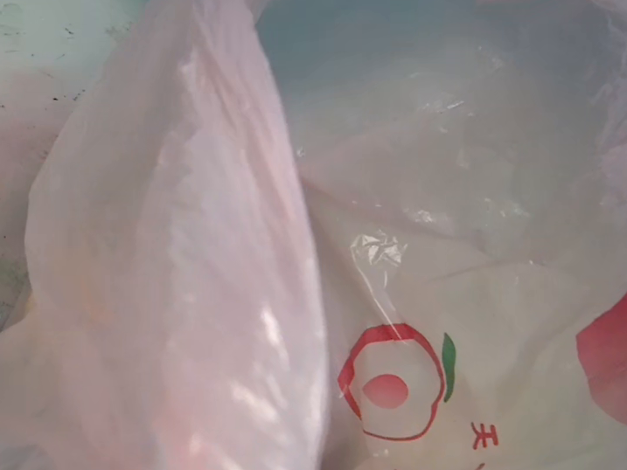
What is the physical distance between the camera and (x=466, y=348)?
278mm

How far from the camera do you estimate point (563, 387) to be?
0.816ft

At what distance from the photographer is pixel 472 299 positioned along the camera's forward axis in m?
0.28

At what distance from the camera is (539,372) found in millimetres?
257

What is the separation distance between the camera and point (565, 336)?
252mm

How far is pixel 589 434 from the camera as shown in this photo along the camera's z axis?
23.4 cm

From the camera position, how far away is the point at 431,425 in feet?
0.92

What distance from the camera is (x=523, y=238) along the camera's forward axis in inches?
10.41
